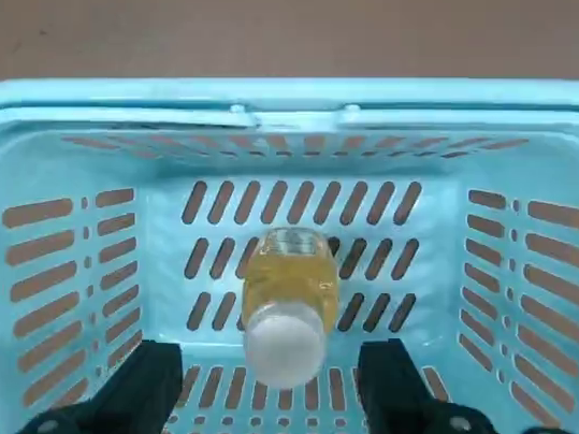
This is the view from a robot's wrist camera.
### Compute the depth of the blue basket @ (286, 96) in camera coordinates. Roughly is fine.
About 6 inches from the camera.

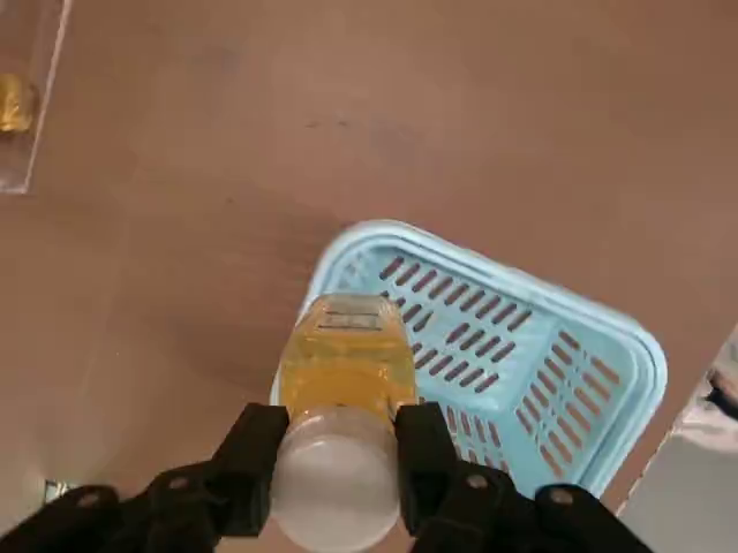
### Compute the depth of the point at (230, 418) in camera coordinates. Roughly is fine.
About 24 inches from the camera.

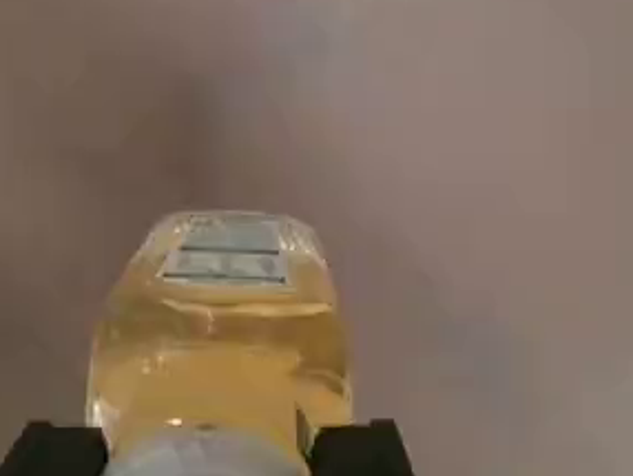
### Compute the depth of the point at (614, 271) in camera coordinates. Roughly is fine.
About 20 inches from the camera.

